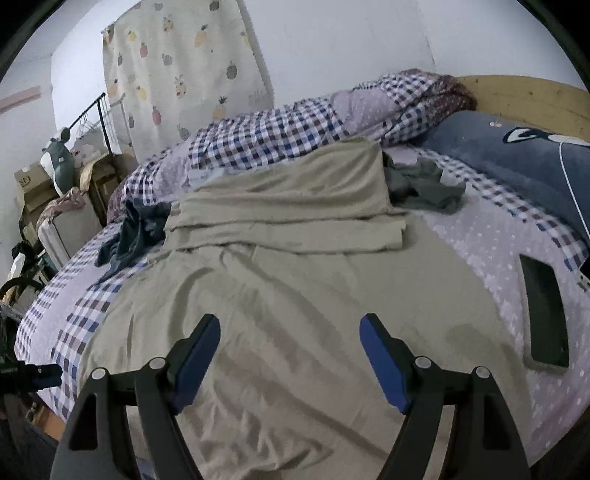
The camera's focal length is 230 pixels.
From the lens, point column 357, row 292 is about 23.7 cm away.
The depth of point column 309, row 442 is 12.0 cm.
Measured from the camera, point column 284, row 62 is 94.5 cm away.
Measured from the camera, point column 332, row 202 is 40.8 cm away.
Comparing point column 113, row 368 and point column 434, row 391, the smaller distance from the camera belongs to point column 434, row 391.
